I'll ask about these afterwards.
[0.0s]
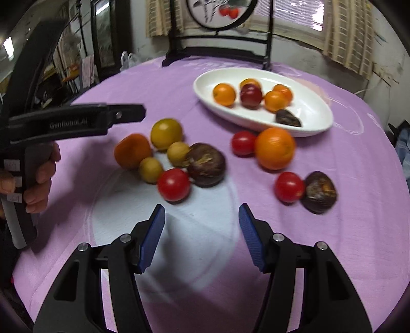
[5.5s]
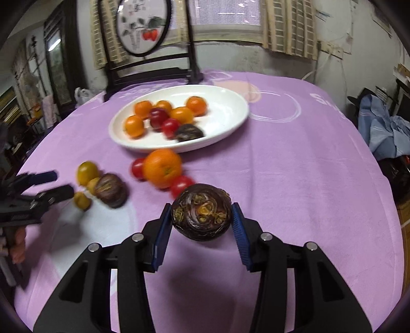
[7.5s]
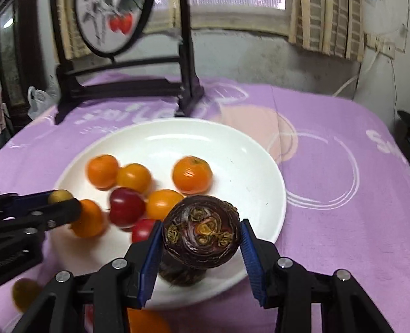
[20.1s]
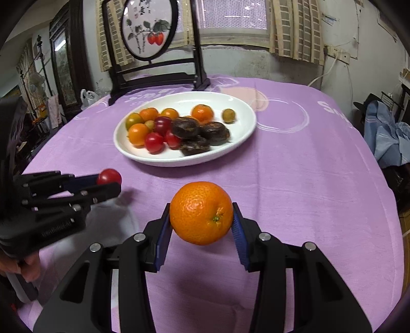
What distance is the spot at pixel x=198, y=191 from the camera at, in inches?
3.9 inches

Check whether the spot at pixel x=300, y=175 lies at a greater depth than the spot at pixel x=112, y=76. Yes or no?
no

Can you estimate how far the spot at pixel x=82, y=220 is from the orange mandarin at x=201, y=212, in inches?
3.3 inches

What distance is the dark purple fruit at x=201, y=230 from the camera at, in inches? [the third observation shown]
4.0 inches

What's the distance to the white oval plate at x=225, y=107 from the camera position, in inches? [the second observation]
11.7 inches

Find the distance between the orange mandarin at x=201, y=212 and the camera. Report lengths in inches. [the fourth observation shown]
3.6 inches

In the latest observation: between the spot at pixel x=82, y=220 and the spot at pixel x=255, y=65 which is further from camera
the spot at pixel x=255, y=65

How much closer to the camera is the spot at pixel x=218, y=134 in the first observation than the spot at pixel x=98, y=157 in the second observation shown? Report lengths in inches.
1.3 inches

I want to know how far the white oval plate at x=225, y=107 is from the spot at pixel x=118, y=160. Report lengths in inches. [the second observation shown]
8.8 inches

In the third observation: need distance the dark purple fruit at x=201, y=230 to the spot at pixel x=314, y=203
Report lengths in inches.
6.2 inches

